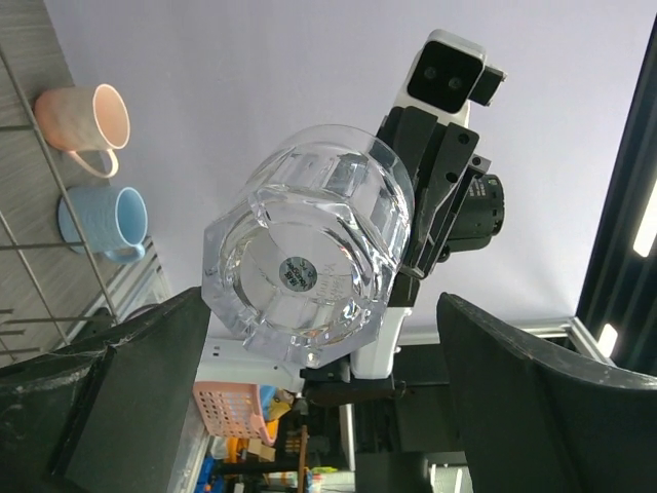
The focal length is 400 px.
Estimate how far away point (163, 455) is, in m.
0.109
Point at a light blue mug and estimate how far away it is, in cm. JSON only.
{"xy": [113, 215], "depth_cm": 56.9}
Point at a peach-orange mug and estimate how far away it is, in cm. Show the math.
Position in the image: (80, 118)
Endpoints: (79, 87), (87, 170)
Apparent size = sqrt((87 - 79)^2 + (170 - 87)^2) = 83 px
Real size ≈ 11.5 cm
Distance = focal length * real size / apparent size = 400 * 11.5 / 83 = 55.4 cm
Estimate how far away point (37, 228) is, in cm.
53.1
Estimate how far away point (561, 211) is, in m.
0.811
